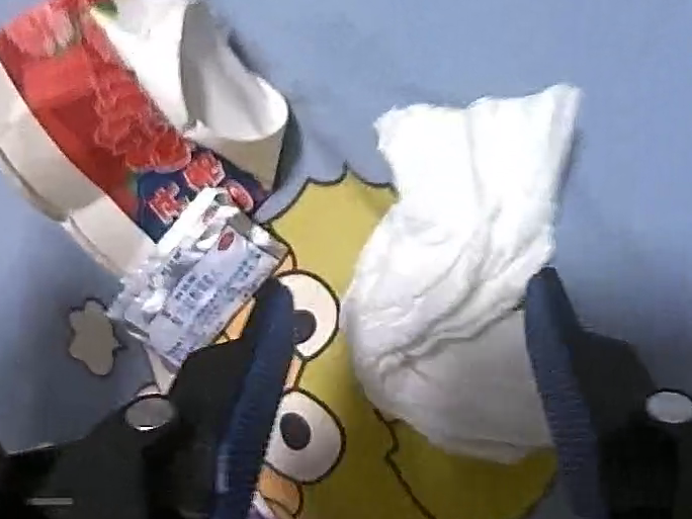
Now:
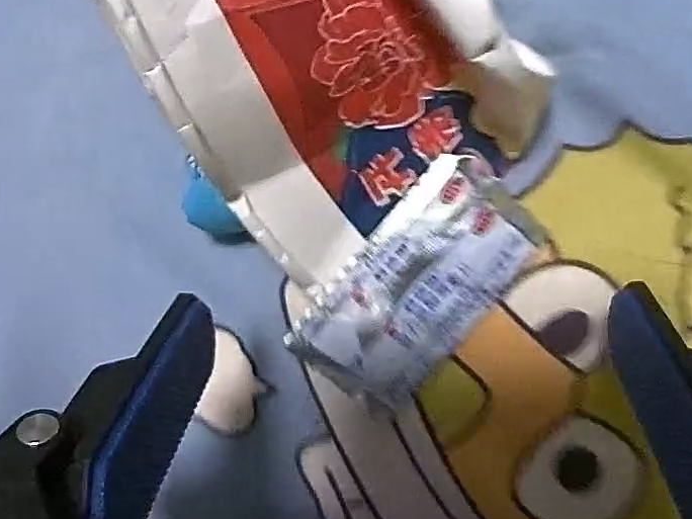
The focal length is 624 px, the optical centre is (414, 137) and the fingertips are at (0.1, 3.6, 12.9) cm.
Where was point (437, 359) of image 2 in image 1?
[206, 334]
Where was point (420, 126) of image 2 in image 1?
[191, 168]
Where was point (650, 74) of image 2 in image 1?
[361, 127]
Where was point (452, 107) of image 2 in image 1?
[213, 153]
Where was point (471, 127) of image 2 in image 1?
[233, 167]
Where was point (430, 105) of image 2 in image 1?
[196, 153]
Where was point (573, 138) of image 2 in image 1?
[315, 173]
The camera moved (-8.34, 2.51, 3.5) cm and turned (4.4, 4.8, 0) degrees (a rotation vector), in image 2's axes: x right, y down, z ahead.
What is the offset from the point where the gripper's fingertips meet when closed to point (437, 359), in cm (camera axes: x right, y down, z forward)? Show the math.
Same point in image 1: (206, 334)
Lens distortion: too large to triangulate
Depth by eye ≈ 13.4 cm
Right of the camera ≈ 0.5 cm
Down from the camera ≈ 5.0 cm
From the fingertips = (right, down, depth) − fingertips = (0.5, 5.0, 13.4) − (0.1, 3.6, 12.9) = (0.4, 1.4, 0.5) cm
Is that point where the fingertips would close? maybe
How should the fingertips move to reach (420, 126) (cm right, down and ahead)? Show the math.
Same point in image 1: (191, 168)
Lens distortion: small
Without the rotation = (191, 168) rotated by (-4.4, -4.8, 0) degrees = (128, 218)
Shift in x = 128 − 420 = -292 px
Pixels from centre = 128 − 414 = -286 px
Depth = (focal length × move right − pixels from centre × move ahead) ÷ shift = (624 × (-8.34) − (-286) × 3.5) ÷ (-292) = (-5204.16 − (-1001)) ÷ (-292) = -4203.16 ÷ (-292) = 14.4 cm
Right of the camera = (x − centre x) × depth ÷ focal length = (420 − 414) × 14.4 ÷ 624 = 0.1 cm
Down from the camera = (y − centre y) × depth ÷ focal length = (126 − 137) × 14.4 ÷ 624 = -0.3 cm
From the fingertips = (right, down, depth) − fingertips = (0.1, -0.3, 14.4) − (0.1, 3.6, 12.9) = (0.0, -3.9, 1.5) cm
Is that point where the fingertips would close? no
